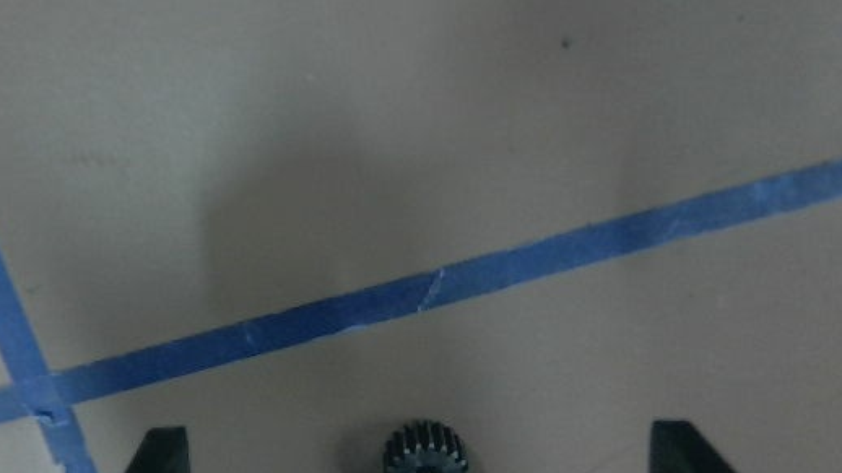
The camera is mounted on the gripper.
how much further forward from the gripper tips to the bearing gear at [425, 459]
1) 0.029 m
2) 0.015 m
1) 0.029 m
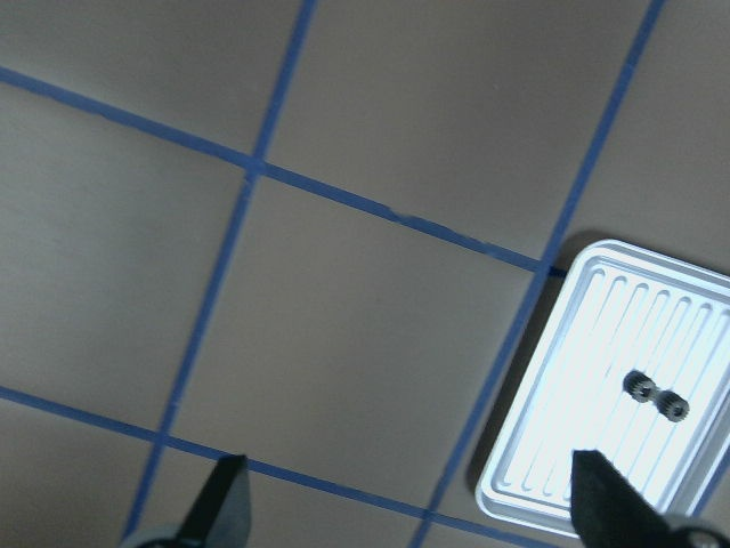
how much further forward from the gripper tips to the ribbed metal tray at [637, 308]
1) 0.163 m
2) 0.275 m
2) 0.275 m
